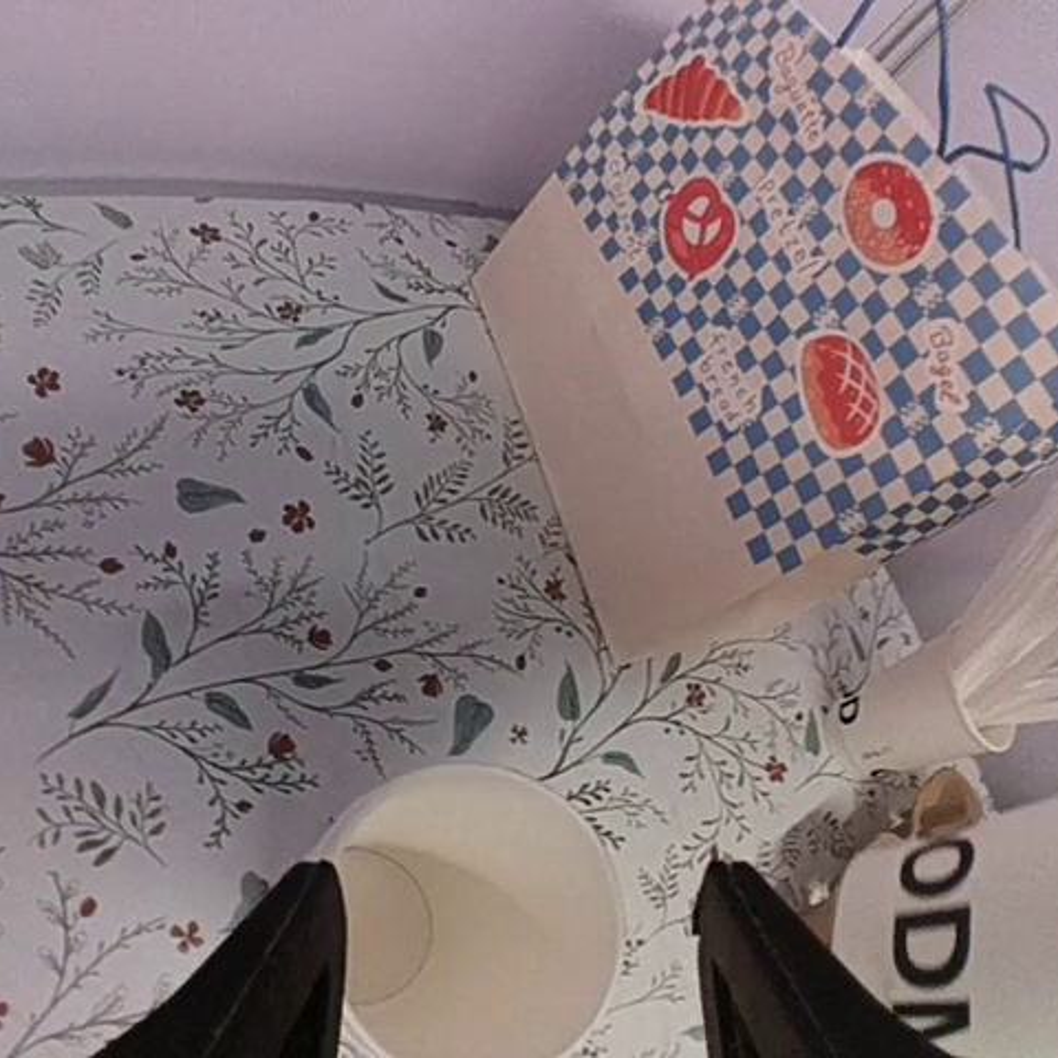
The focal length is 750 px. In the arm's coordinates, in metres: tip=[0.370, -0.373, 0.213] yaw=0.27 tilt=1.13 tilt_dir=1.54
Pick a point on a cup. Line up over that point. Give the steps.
Cup: at (483, 884)
Spot straight below the gripper: (228, 922)
Error right in the image ≈ 0.071 m
Error up in the image ≈ 0.019 m
Image right, in the arm's axes = (cos(yaw), sin(yaw)) = (cos(0.27), sin(0.27)) = (0.964, 0.267)
Image up, in the arm's axes = (-sin(yaw), cos(yaw)) = (-0.267, 0.964)
Move = error right × image right + error up × image up = 0.071 × (0.964, 0.267) + 0.019 × (-0.267, 0.964) = (0.063, 0.037) m
Target = tip + move = (0.370, -0.373) + (0.063, 0.037) = (0.433, -0.336) m
Length of the move = √(0.063² + 0.037²) = 0.073 m
Lined up before the move (within 0.02 m)? 0.073 ≥ 0.02, so no
